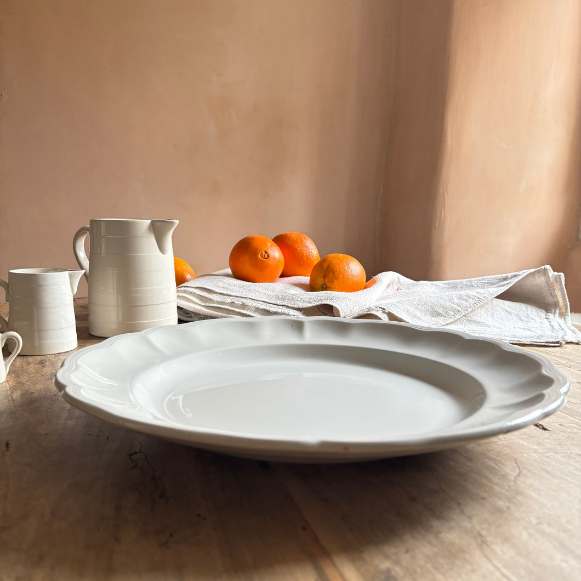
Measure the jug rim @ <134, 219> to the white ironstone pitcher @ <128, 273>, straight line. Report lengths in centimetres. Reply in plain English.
Just about 9.2 centimeters.
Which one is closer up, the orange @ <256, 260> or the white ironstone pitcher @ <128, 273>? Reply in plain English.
The white ironstone pitcher is nearer.
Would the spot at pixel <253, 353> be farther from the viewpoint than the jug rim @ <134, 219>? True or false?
False.
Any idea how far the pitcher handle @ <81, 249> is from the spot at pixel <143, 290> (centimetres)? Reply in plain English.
Approximately 12.1 centimeters.
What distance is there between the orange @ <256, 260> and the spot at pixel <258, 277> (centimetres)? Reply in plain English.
roughly 2.7 centimeters
